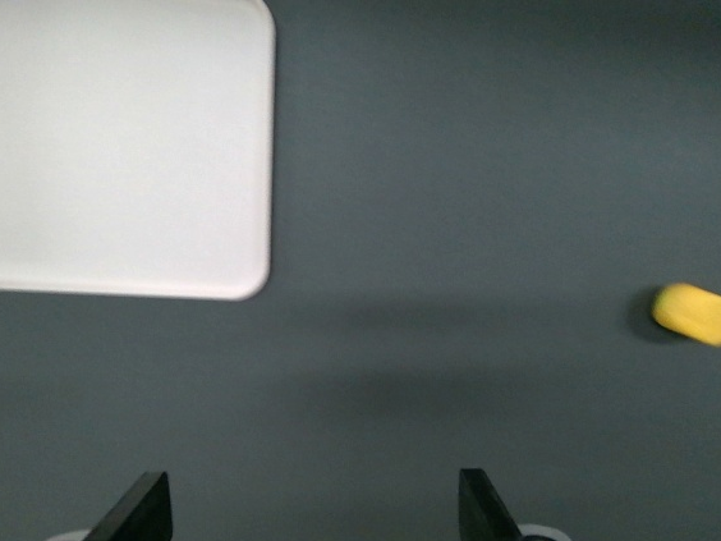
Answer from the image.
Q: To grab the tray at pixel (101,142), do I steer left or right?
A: left
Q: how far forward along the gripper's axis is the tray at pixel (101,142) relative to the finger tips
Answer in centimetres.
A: 30.5 cm
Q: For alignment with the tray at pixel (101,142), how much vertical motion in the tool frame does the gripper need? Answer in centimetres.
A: up: 15.6 cm
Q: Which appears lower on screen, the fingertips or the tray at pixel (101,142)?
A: the fingertips
